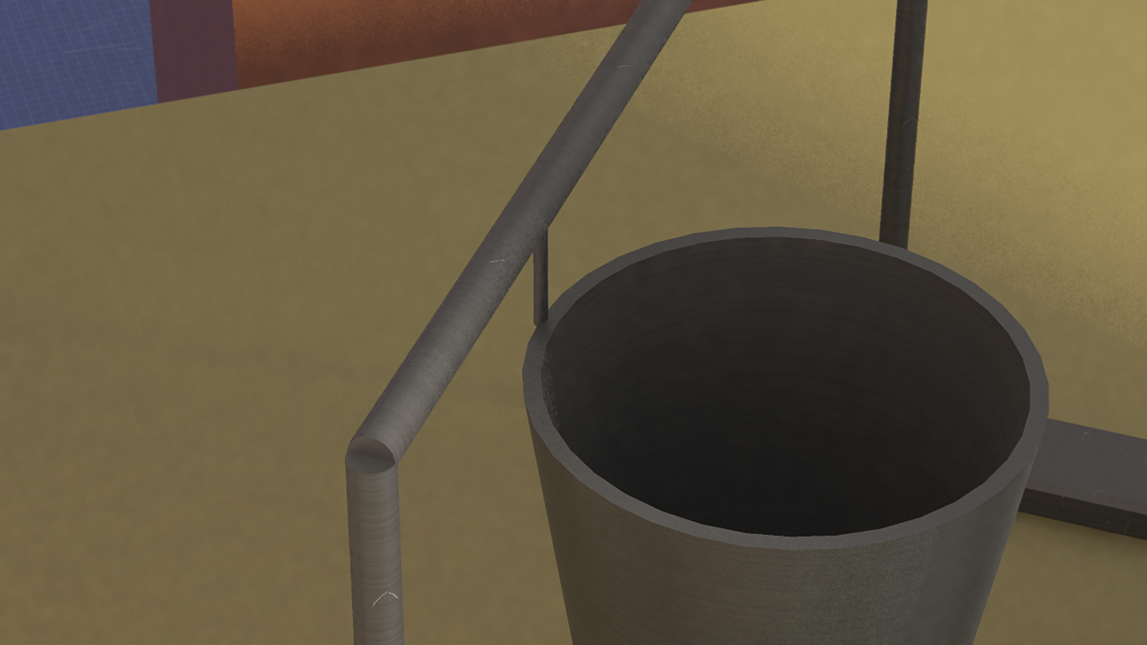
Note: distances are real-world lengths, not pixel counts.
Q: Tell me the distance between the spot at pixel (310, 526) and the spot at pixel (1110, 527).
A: About 20.7 centimetres
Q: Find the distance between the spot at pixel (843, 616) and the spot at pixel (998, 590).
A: About 32.6 centimetres
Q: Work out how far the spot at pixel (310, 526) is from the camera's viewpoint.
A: About 82.3 centimetres
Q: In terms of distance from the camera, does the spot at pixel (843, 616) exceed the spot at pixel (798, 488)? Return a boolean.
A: False
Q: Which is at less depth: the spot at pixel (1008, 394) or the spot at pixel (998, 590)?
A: The spot at pixel (1008, 394)
